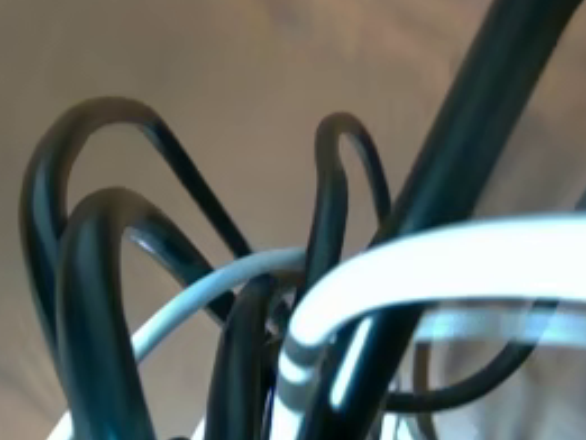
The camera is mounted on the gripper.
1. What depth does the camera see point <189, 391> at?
26.0 cm
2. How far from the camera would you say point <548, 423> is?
19.1 cm
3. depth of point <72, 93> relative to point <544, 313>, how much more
13.8 cm
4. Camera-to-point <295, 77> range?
26.2 cm
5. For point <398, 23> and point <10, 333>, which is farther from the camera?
point <10, 333>
